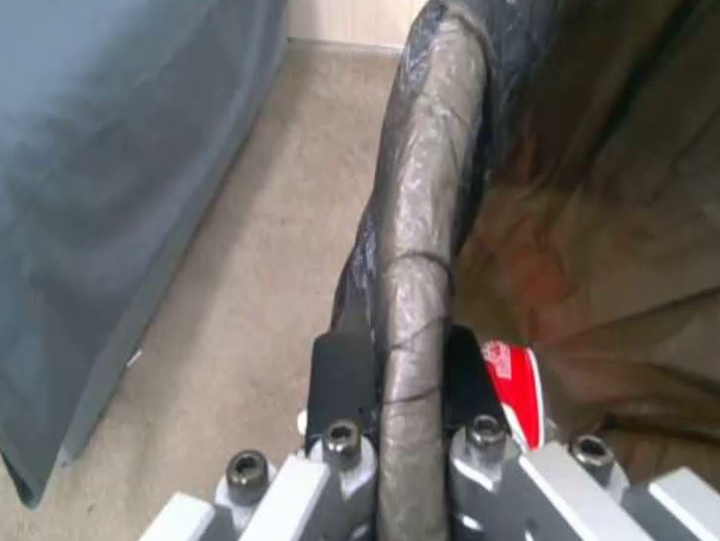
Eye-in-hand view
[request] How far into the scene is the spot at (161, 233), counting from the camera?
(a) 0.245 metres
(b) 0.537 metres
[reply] b
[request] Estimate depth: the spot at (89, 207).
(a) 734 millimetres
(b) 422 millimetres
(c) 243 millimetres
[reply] b
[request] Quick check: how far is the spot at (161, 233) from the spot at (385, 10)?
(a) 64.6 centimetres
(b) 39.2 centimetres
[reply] a
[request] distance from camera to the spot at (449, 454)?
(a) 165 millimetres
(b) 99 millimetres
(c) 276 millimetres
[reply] b
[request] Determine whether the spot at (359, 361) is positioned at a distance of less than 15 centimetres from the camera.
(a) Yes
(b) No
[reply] a
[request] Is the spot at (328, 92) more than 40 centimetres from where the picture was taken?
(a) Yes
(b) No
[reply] a
